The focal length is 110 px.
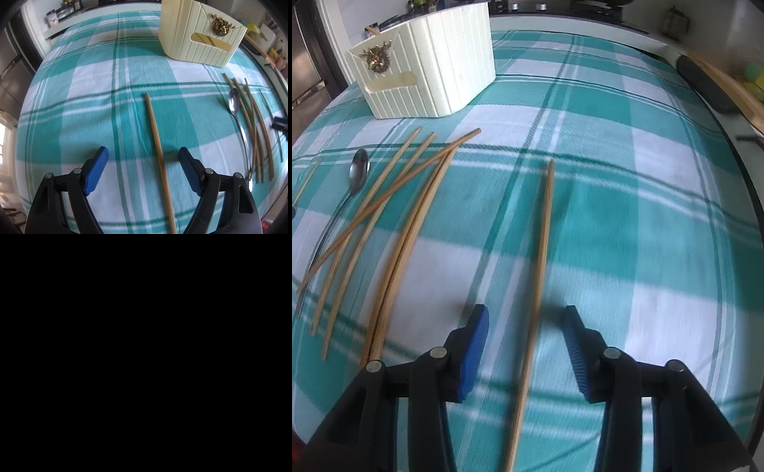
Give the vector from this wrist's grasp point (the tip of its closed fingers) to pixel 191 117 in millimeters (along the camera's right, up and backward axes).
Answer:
(64, 36, -6)

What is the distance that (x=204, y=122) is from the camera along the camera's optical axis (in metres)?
0.134

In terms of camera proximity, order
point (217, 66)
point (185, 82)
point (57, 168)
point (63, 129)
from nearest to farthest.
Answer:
point (57, 168) < point (63, 129) < point (185, 82) < point (217, 66)

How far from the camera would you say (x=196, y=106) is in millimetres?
144

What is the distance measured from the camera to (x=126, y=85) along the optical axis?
0.505ft

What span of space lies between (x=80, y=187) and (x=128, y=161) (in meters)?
0.063

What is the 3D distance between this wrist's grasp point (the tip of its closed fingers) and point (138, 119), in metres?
0.035

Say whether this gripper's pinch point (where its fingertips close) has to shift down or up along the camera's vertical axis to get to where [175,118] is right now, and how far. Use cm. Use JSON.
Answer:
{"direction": "up", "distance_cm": 3.5}

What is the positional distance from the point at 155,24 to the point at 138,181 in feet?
1.387

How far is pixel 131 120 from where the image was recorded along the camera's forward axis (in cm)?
13.3

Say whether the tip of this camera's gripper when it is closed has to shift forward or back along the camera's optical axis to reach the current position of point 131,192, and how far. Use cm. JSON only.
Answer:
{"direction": "back", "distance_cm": 3.1}

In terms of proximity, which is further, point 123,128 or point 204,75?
point 204,75

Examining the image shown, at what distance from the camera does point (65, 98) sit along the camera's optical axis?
14.6cm

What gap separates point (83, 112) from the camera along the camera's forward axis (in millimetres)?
136

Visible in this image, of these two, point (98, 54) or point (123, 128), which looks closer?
point (123, 128)

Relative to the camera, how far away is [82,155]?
113mm

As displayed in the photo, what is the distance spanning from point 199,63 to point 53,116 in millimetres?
282

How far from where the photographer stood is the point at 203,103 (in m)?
0.147

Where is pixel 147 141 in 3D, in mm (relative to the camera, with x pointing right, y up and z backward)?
(5, -25, -123)

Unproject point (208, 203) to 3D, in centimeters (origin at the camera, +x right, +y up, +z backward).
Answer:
(3.7, -4.9, -4.2)

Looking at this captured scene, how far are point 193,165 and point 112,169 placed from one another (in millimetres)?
82

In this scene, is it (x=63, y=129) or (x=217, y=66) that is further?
(x=217, y=66)

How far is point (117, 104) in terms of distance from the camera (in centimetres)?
14.1

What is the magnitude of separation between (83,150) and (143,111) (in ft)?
0.293

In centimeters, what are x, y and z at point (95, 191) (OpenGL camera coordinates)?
(-5.4, -8.0, -9.7)

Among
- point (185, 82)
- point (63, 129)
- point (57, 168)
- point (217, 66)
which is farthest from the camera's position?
point (217, 66)

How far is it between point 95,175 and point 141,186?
0.051m
